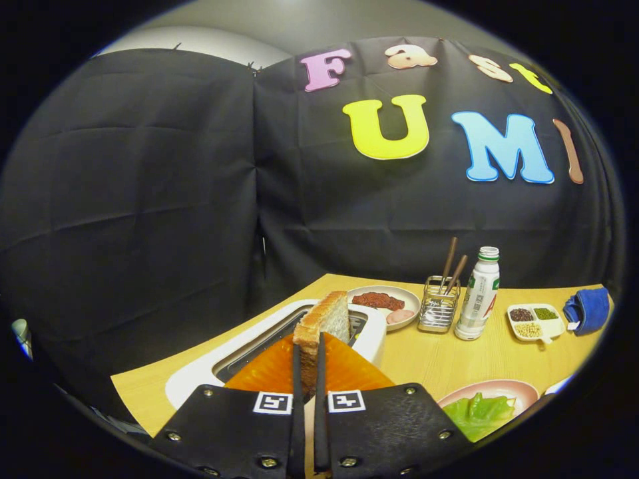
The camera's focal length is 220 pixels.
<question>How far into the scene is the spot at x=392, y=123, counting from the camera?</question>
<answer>65.7 centimeters</answer>
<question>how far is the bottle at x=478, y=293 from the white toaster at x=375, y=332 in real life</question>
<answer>25.3 centimeters</answer>
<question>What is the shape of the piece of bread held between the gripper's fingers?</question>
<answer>The piece of bread is a roughly square, flat slice.</answer>
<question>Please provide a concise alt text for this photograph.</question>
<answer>A gripper holds a slice of bread above a white toaster on a wooden table, with colorful letters on a black curtain behind.</answer>
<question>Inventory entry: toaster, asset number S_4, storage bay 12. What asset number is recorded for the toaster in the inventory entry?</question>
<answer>Asset number S_4.</answer>
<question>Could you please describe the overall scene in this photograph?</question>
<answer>A fisheye view shows a black gripper with orange fingers holding a slice of bread over a white toaster on a pale wooden table. Plates of food, a metal utensil holder, a white bottle and a sectioned dish are also on the table. Behind it hangs a black curtain decorated with large colorful letters.</answer>
